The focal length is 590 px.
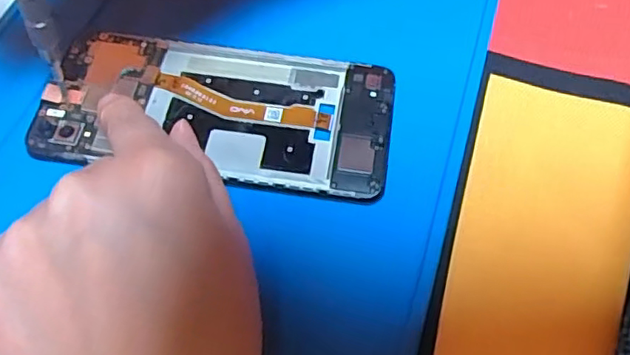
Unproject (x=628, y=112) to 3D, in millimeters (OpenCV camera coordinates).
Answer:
(142, -29, 266)

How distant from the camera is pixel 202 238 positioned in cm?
17.7

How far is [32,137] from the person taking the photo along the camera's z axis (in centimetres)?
24.6

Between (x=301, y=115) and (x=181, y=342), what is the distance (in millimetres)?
123

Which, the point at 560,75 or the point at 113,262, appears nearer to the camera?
the point at 113,262

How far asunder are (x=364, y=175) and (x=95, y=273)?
113 millimetres

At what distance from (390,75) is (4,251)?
0.17 metres

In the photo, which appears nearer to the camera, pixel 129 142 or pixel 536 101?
pixel 129 142

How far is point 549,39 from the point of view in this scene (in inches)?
11.51

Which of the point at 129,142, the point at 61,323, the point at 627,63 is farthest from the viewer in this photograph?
the point at 627,63

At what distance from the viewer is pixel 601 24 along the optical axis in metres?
0.30

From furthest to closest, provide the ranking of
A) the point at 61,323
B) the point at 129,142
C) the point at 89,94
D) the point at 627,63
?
the point at 627,63
the point at 89,94
the point at 129,142
the point at 61,323

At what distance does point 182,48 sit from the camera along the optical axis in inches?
10.84

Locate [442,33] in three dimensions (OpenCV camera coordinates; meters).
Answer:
(0.062, -0.070, 0.288)

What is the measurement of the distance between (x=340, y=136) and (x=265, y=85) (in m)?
0.05

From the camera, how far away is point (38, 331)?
0.17 m

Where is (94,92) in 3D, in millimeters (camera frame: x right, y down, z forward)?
(-96, -37, 258)

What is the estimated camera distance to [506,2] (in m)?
0.31

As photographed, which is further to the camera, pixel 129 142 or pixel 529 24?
pixel 529 24

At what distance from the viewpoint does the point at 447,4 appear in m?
0.30

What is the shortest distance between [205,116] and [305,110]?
4.4cm

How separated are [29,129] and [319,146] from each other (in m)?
0.12
